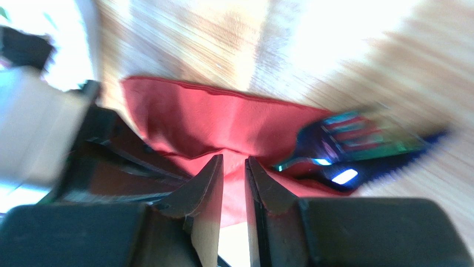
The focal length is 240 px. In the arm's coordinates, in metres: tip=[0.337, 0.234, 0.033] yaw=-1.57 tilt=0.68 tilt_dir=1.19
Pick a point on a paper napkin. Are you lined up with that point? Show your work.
Paper napkin: pixel (222, 119)
Where the gripper would land, going straight down: (247, 147)
Error right in the image ≈ -0.021 m
Error up in the image ≈ 0.013 m
Image right, in the arm's axes = (cos(yaw), sin(yaw)) = (cos(-1.57), sin(-1.57)) = (0.001, -1.000)
Image up, in the arm's axes = (-sin(yaw), cos(yaw)) = (1.000, 0.001)
Move = error right × image right + error up × image up = -0.021 × (0.001, -1.000) + 0.013 × (1.000, 0.001) = (0.013, 0.021) m
Target = tip + move = (0.337, 0.234) + (0.013, 0.021) = (0.350, 0.255) m
Length of the move = √(0.013² + 0.021²) = 0.025 m
Lined up (within 0.02 m)? 0.025 ≥ 0.02, so no
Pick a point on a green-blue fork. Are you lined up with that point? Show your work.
Green-blue fork: pixel (313, 142)
Where the gripper would land, going straight down: (247, 147)
Error right in the image ≈ 0.041 m
Error up in the image ≈ 0.026 m
Image right, in the arm's axes = (cos(yaw), sin(yaw)) = (cos(-1.57), sin(-1.57)) = (0.001, -1.000)
Image up, in the arm's axes = (-sin(yaw), cos(yaw)) = (1.000, 0.001)
Move = error right × image right + error up × image up = 0.041 × (0.001, -1.000) + 0.026 × (1.000, 0.001) = (0.026, -0.041) m
Target = tip + move = (0.337, 0.234) + (0.026, -0.041) = (0.363, 0.193) m
Length of the move = √(0.026² + (-0.041)²) = 0.049 m
Lined up (within 0.02 m)? 0.049 ≥ 0.02, so no
